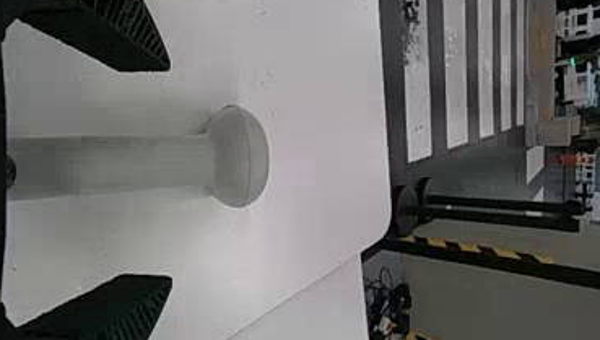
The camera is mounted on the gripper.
distance camera to the surface at 556,142 ... 5.35 metres.
the surface at 389,61 z distance from camera ... 2.07 metres.
the surface at 400,267 range from camera ... 2.25 metres.
camera distance difference the surface at 314,93 vs the surface at 210,243 ... 0.09 metres.
depth to the surface at 373,334 ... 1.94 metres.
